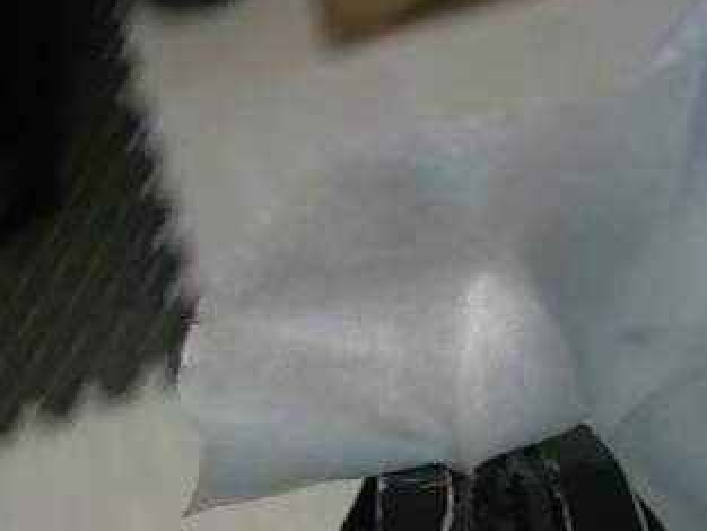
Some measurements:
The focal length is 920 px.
> How far away from the viewer does the surface at [324, 211] sit? Roughly is fine. Tell me briefly.
The surface at [324, 211] sits 4 inches from the camera.
> Depth reading at the white tissue @ [563, 238]? Roughly is fine. Use a full sentence.
Relative to the camera, the white tissue @ [563, 238] sits at a depth of 4 inches.
> Camera-to-surface at [317, 432] range? Roughly is fine. Use a full sentence.
The image puts the surface at [317, 432] at a depth of 4 inches.
